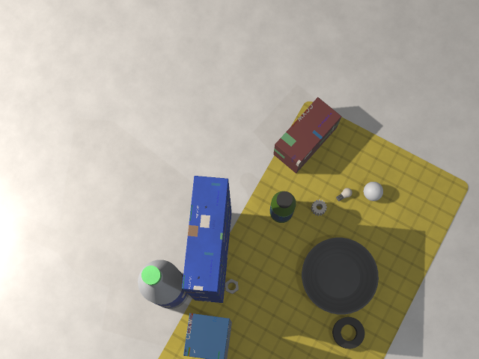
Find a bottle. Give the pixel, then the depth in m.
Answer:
[282,206], 1.296 m

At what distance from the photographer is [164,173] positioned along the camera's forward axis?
4.723 feet

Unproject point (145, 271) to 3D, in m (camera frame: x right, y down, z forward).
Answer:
(-0.149, 0.146, 1.092)

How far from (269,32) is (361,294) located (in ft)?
1.96

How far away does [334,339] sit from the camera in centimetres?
135.2

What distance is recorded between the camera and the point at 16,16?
1.53 metres

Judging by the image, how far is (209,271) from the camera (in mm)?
1091

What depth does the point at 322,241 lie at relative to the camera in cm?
137.9

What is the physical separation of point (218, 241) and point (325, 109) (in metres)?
0.43

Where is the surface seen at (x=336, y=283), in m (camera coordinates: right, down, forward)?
(0.194, 0.208, 1.379)

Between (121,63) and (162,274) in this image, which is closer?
(162,274)

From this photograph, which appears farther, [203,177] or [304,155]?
[304,155]

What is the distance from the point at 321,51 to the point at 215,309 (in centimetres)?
59.8

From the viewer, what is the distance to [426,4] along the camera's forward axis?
5.004 ft

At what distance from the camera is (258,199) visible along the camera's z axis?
142.4 centimetres

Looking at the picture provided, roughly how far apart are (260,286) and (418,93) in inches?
21.10

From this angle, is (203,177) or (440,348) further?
(440,348)

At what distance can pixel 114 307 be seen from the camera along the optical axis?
1.38 meters
